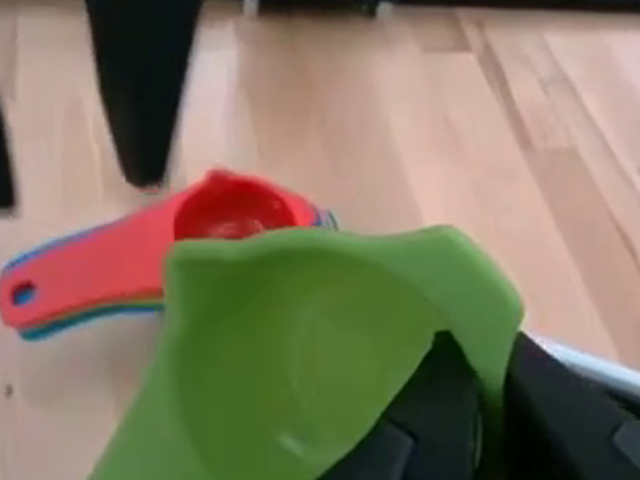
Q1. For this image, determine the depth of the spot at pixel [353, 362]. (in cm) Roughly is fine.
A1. 12 cm.

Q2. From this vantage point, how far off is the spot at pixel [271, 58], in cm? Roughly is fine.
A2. 49 cm.

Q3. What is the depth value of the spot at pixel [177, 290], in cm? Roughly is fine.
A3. 11 cm.

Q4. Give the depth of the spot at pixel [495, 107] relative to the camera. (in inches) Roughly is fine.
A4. 20 in.

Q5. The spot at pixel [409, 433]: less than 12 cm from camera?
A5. Yes.

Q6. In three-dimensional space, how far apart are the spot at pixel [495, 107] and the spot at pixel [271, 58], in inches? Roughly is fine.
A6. 7 in.

